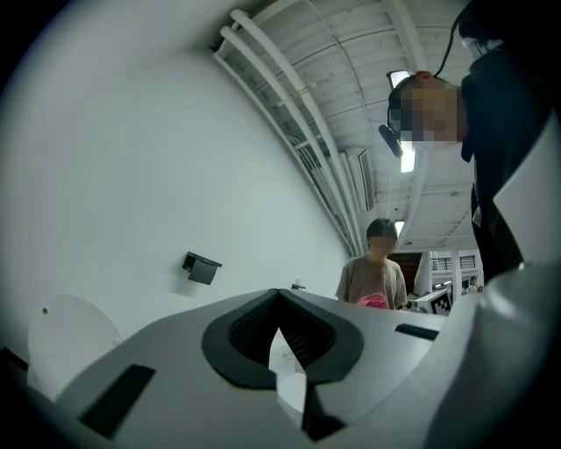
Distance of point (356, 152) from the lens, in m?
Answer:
approximately 1.46 m
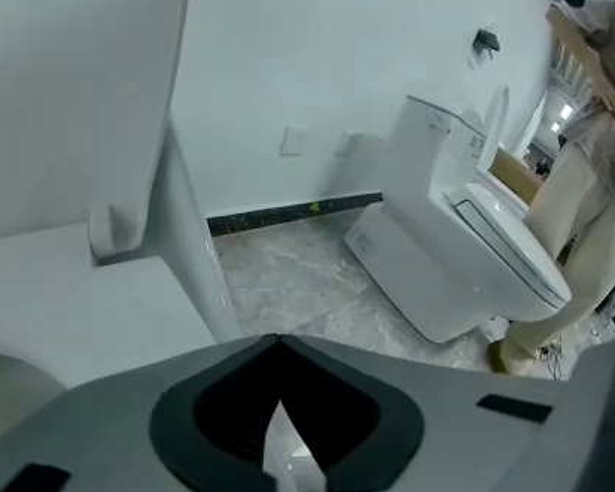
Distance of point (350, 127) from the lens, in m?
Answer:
approximately 0.74 m
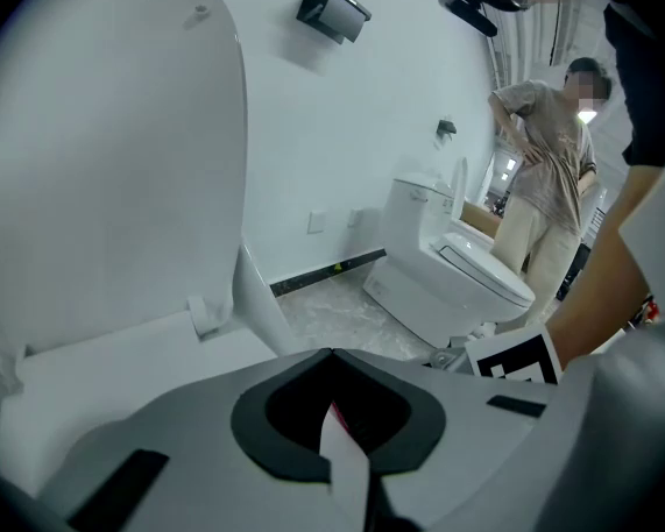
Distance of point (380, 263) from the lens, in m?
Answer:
approximately 0.89 m
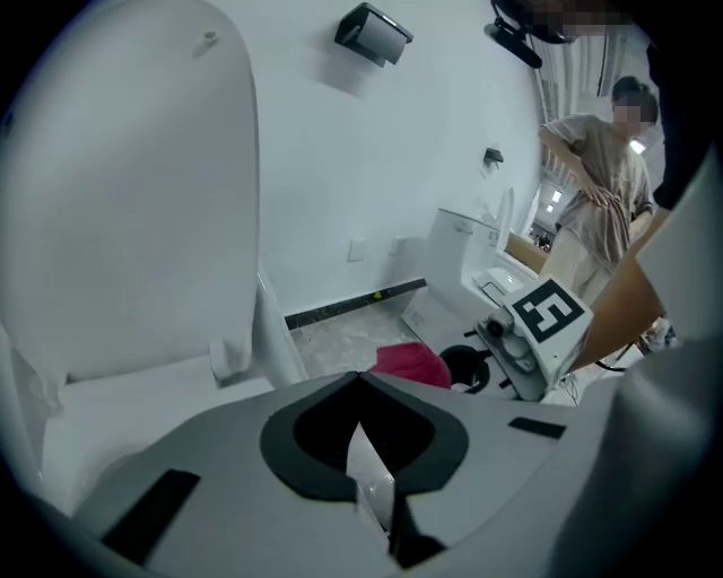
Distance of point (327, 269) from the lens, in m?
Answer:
approximately 0.66 m
